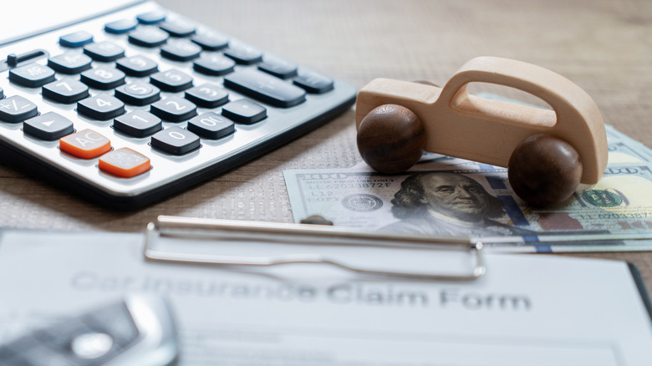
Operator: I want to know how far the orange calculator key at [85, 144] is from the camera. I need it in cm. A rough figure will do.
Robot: That's 35 cm.
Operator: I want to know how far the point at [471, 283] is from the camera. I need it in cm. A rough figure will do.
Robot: That's 32 cm.
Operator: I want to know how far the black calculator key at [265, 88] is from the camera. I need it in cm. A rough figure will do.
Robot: That's 41 cm.
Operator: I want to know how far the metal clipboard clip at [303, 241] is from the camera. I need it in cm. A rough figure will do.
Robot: That's 33 cm.
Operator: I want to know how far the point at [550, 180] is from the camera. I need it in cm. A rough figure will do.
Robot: That's 34 cm.
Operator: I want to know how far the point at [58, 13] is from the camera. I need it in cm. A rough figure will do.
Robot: That's 45 cm.
